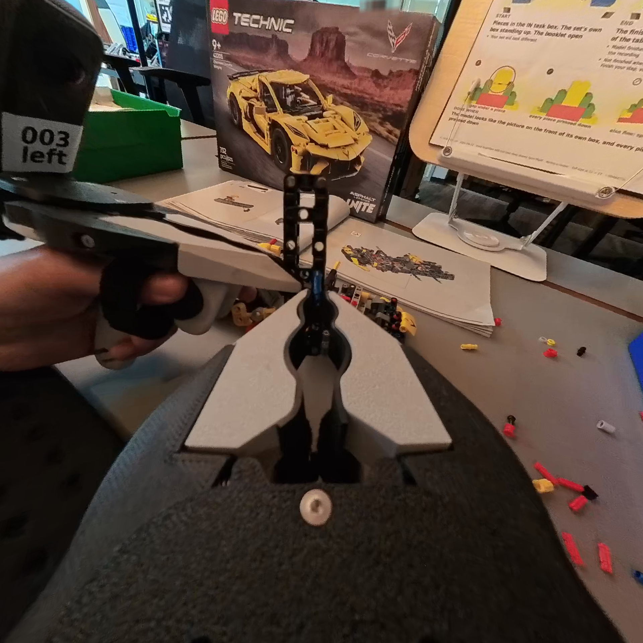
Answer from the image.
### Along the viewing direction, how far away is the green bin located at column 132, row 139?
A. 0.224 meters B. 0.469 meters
B

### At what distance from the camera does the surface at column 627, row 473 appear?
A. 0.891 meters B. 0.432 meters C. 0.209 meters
C

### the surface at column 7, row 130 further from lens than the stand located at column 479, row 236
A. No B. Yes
A

